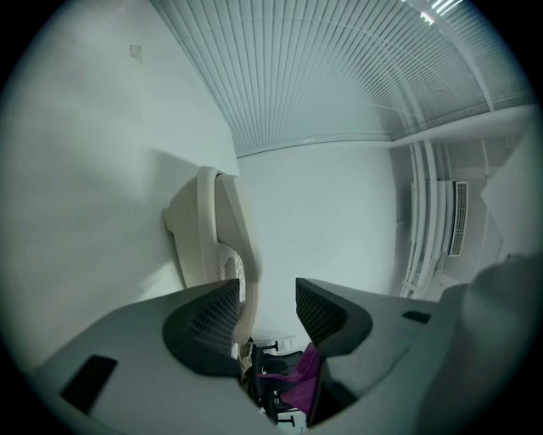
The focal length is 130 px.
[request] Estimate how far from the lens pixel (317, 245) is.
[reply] 4.6 ft
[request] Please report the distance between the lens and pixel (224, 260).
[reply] 0.4 ft
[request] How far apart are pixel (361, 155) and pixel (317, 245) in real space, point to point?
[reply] 3.8 ft
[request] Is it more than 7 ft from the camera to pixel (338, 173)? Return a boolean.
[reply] false
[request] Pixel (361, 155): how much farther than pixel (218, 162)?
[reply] 2.9 ft
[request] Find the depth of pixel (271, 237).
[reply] 4.4 ft
